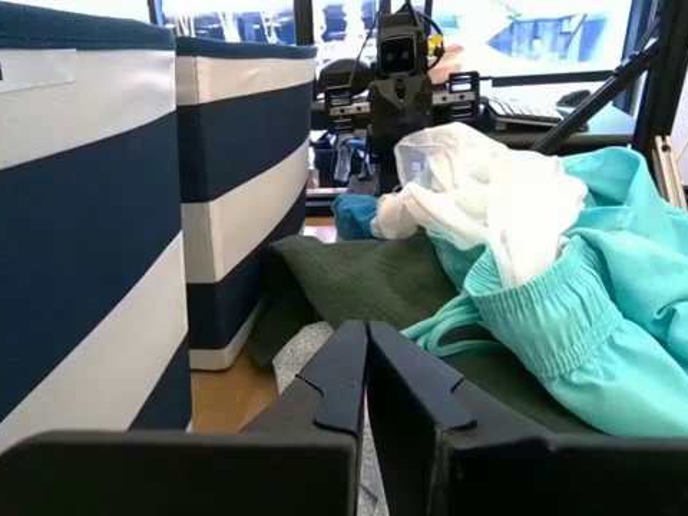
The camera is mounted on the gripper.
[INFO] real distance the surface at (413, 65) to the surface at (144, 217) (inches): 17
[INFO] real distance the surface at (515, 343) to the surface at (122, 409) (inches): 8
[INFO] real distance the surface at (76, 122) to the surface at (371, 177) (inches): 28
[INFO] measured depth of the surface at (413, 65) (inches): 22
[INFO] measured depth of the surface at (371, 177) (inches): 33
